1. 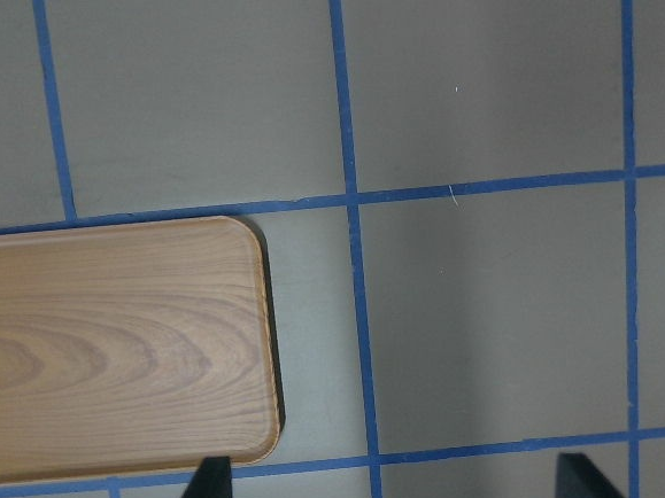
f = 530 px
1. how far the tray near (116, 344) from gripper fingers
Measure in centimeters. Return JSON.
{"result_cm": 38.3}
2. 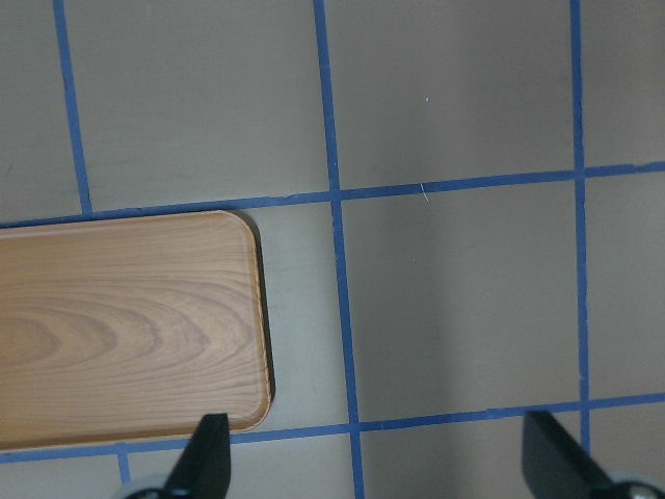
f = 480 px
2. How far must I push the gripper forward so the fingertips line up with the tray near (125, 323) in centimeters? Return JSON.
{"result_cm": 31.9}
